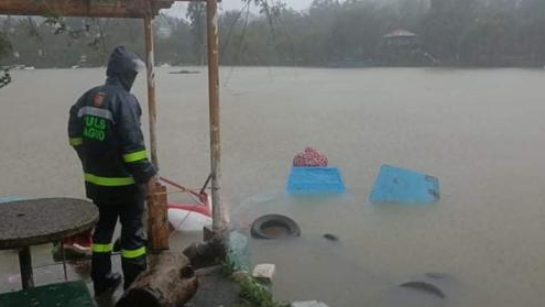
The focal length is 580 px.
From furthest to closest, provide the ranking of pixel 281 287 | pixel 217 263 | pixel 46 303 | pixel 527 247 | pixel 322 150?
pixel 322 150, pixel 527 247, pixel 281 287, pixel 217 263, pixel 46 303

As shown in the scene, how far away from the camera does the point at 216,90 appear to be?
395cm

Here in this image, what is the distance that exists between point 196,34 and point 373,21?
5348cm

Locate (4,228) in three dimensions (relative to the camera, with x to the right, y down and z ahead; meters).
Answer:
(-1.12, 0.31, 2.38)

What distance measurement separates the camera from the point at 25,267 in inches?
106

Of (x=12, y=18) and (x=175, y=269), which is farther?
(x=12, y=18)

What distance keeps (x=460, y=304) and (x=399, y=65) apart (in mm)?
46461

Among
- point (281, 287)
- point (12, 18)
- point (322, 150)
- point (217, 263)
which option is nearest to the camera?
point (217, 263)

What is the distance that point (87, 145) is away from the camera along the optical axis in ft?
10.0

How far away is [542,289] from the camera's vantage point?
5.86 meters

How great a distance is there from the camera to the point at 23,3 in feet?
13.6

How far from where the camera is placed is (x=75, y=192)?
9.48 m

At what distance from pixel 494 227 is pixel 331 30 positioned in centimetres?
4718

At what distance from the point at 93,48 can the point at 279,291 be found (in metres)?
2.78

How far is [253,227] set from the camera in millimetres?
6749

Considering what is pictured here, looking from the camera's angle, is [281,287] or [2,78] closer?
[2,78]

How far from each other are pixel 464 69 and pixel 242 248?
42577mm

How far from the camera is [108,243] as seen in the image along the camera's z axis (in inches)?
128

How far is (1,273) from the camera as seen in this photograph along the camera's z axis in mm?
4048

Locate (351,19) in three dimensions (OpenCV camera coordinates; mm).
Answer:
(7405, -12568, 54577)

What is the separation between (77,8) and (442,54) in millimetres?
48142

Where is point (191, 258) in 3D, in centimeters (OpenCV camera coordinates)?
(-56, 71, 392)

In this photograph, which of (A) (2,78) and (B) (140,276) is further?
(A) (2,78)
